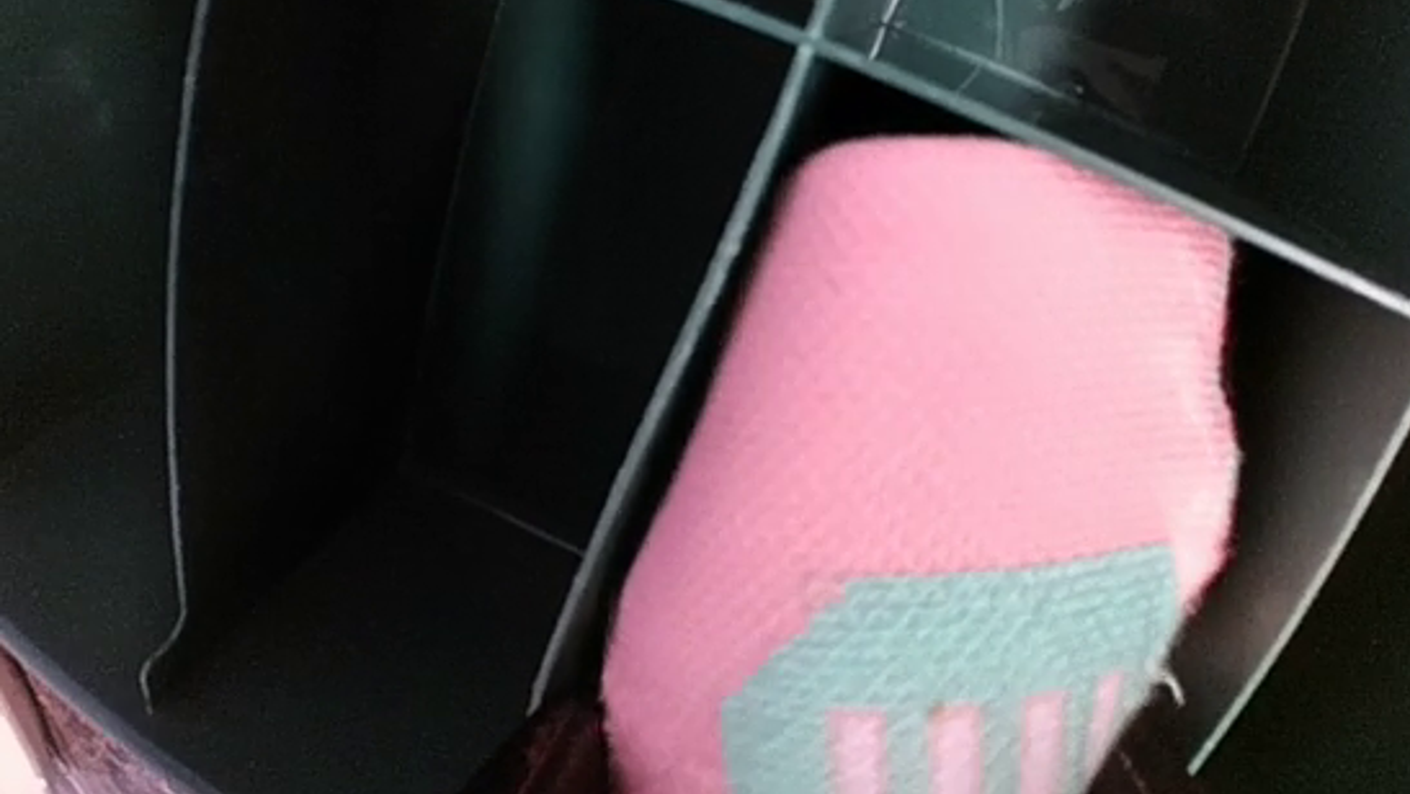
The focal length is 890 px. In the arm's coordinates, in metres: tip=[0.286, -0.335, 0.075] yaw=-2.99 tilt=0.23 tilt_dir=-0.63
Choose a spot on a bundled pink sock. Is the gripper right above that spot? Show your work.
Bundled pink sock: pixel (957, 416)
Where the gripper would land: (876, 488)
Offset right in the picture ~ 0.013 m
Offset up in the picture ~ 0.047 m
Picture right, in the arm's axes = (cos(yaw), sin(yaw)) = (cos(-2.99), sin(-2.99)) = (-0.989, -0.151)
Picture up, in the arm's axes = (-sin(yaw), cos(yaw)) = (0.151, -0.989)
Move = offset right * picture right + offset up * picture up = 0.013 * (-0.989, -0.151) + 0.047 * (0.151, -0.989) = (-0.006, -0.048) m
Goal = tip + move = (0.286, -0.335) + (-0.006, -0.048) = (0.280, -0.383) m
Distance to move = sqrt((-0.006)**2 + (-0.048)**2) = 0.048 m
Lined up (within 0.02 m)? 0.048 >= 0.02, so no
